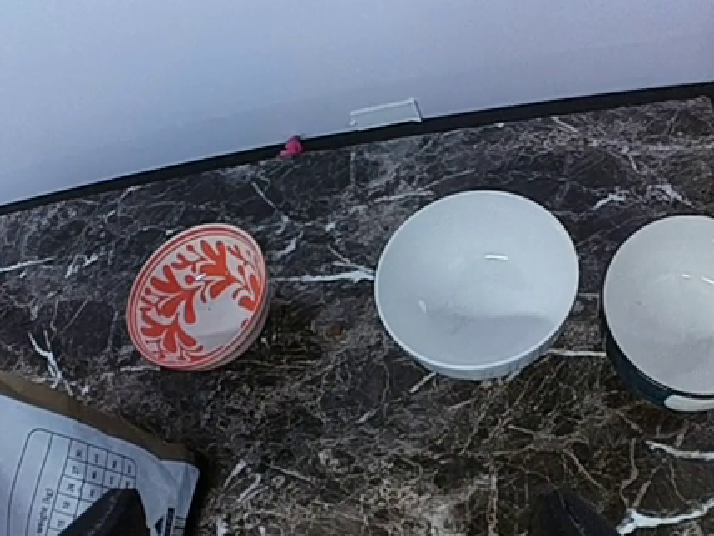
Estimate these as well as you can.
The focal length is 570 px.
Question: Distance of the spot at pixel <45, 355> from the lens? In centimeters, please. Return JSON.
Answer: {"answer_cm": 48.0}

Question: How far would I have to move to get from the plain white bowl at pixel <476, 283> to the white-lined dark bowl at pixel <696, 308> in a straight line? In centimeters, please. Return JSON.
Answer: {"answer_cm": 14.0}

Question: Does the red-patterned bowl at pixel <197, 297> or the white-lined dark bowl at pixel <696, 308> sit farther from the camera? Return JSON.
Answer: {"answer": "red-patterned bowl"}

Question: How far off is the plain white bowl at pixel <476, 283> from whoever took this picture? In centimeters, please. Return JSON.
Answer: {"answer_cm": 36.2}

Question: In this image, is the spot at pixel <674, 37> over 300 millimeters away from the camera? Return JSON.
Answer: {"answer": true}

